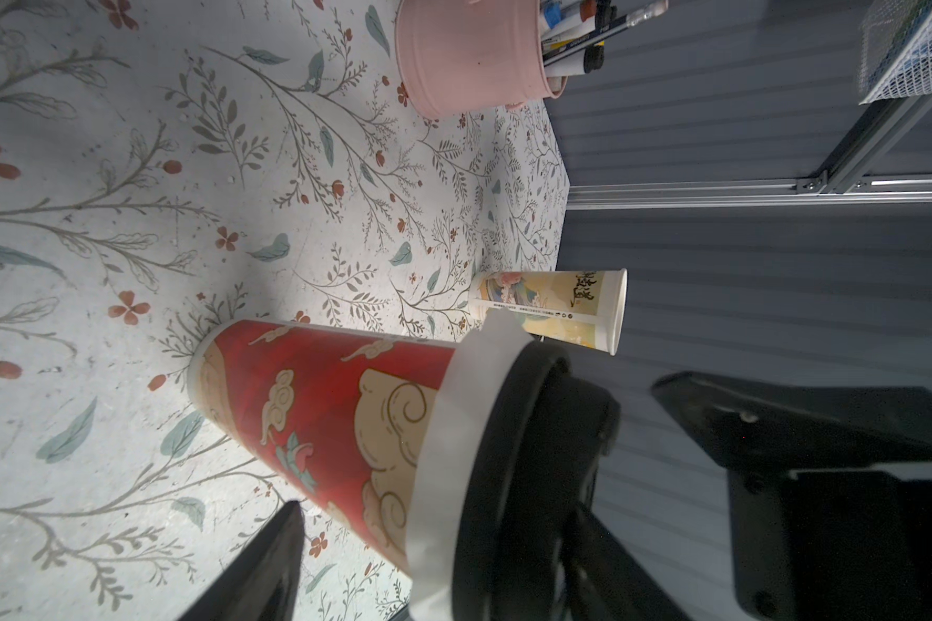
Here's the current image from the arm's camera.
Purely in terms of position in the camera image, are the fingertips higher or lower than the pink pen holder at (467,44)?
Lower
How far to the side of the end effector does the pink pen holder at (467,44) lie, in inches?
Right: 1.2 inches
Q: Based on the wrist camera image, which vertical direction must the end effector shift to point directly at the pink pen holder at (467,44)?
Up
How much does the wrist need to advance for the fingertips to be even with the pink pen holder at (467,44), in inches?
9.8 inches
